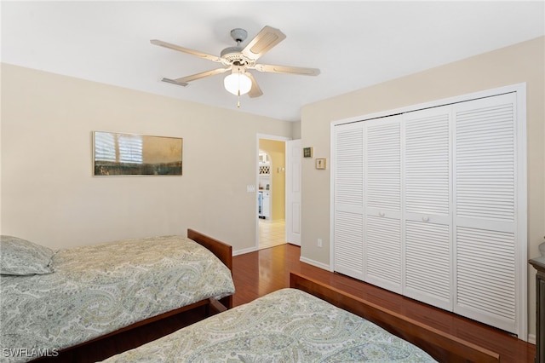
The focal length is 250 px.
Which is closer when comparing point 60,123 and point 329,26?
point 329,26

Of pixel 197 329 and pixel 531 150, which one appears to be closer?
pixel 197 329

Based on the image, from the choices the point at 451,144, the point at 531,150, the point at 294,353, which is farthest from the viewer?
the point at 451,144

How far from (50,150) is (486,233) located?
4.51 m

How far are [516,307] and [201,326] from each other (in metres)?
2.60

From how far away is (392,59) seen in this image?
2.48m

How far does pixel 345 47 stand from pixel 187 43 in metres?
1.38

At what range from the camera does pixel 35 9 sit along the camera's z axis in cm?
177

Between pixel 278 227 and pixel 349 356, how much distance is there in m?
5.53

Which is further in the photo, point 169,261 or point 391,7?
point 169,261

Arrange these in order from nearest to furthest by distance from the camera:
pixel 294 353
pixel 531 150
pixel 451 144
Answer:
pixel 294 353, pixel 531 150, pixel 451 144

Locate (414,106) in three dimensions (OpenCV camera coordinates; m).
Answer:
(1.56, -0.82, 2.80)

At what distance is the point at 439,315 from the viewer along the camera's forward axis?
2.52m

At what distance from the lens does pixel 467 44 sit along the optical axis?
7.23ft

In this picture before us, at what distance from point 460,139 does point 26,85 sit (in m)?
4.45

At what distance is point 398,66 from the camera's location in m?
2.63

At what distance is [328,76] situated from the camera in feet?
9.52

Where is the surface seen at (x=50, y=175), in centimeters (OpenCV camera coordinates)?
(-245, -7, 280)

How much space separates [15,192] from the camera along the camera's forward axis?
2.62m

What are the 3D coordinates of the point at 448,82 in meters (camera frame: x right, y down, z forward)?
(1.77, -1.00, 2.56)

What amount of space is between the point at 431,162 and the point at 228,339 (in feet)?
8.48

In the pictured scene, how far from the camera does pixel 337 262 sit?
360 cm

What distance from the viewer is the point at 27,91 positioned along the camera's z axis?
8.75 ft
